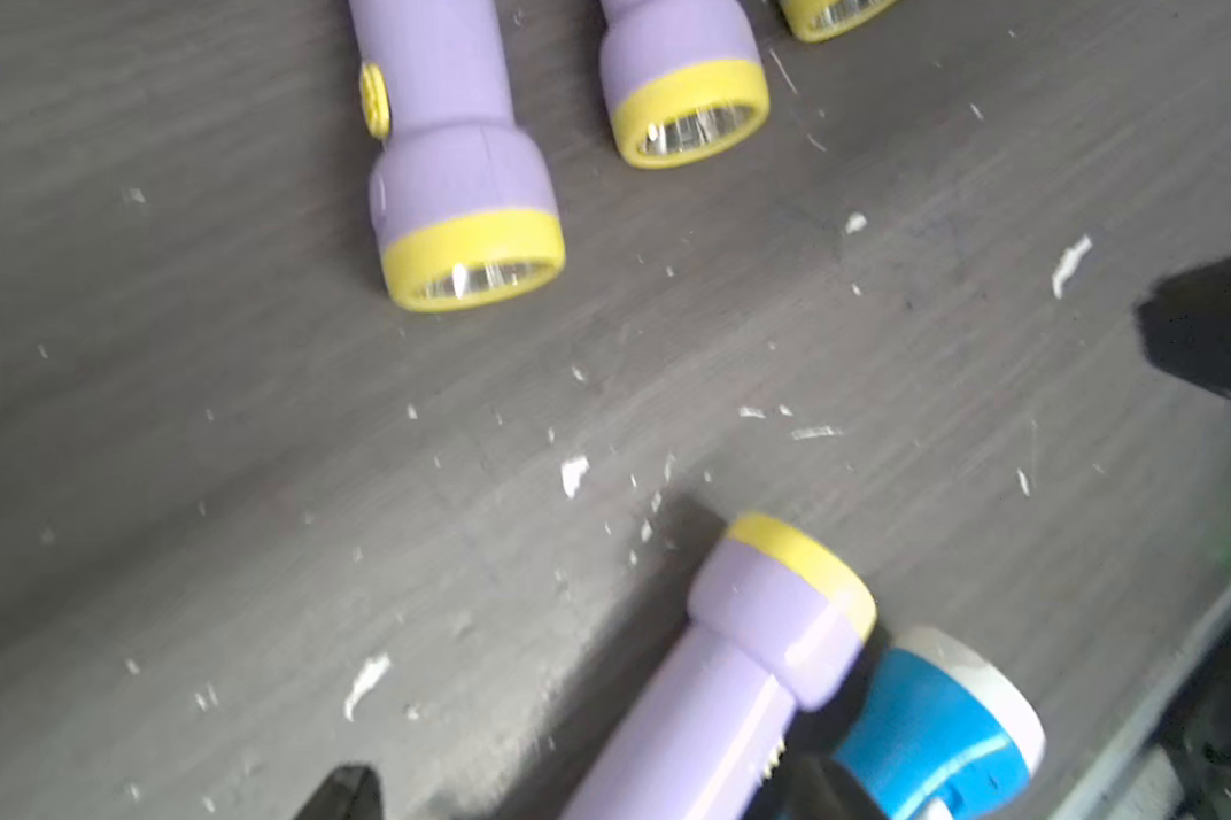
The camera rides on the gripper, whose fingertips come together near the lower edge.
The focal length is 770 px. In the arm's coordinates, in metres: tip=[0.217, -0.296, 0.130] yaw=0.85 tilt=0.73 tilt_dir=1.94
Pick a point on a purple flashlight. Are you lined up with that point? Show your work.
Purple flashlight: pixel (465, 219)
Going straight down, the gripper lands at: (403, 653)
Gap right in the image ≈ 0.002 m
Gap up in the image ≈ 0.095 m
Image right, in the arm's axes = (cos(yaw), sin(yaw)) = (cos(0.85), sin(0.85)) = (0.660, 0.751)
Image up, in the arm's axes = (-sin(yaw), cos(yaw)) = (-0.751, 0.660)
Move = gap right × image right + gap up × image up = 0.002 × (0.660, 0.751) + 0.095 × (-0.751, 0.660) = (-0.070, 0.064) m
Target = tip + move = (0.217, -0.296) + (-0.070, 0.064) = (0.147, -0.232) m
Length of the move = √((-0.070)² + 0.064²) = 0.095 m
Lined up (within 0.02 m)? 0.095 ≥ 0.02, so no
